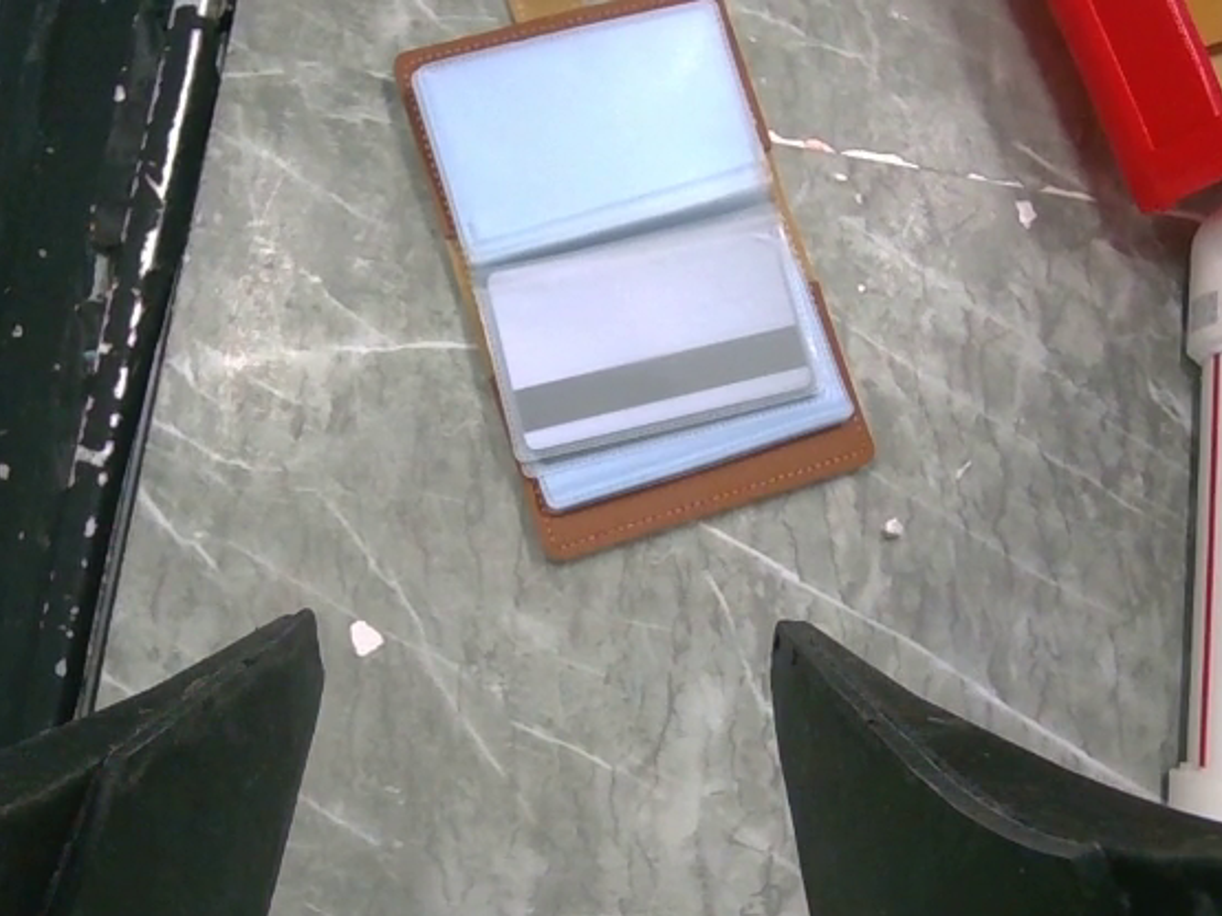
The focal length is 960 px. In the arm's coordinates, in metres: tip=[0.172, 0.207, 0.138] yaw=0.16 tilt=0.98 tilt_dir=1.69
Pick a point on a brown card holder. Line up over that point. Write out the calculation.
Brown card holder: pixel (628, 265)
Where the gripper would land: (530, 636)
Offset right in the picture ≈ 0.027 m
Offset up in the picture ≈ 0.108 m
Picture right, in the arm's axes = (cos(yaw), sin(yaw)) = (cos(0.16), sin(0.16)) = (0.987, 0.159)
Picture up, in the arm's axes = (-sin(yaw), cos(yaw)) = (-0.159, 0.987)
Move = offset right × picture right + offset up × picture up = 0.027 × (0.987, 0.159) + 0.108 × (-0.159, 0.987) = (0.009, 0.111) m
Goal = tip + move = (0.172, 0.207) + (0.009, 0.111) = (0.181, 0.318) m
Distance to move = √(0.009² + 0.111²) = 0.111 m
Lined up before moving (within 0.02 m)? 0.111 ≥ 0.02, so no
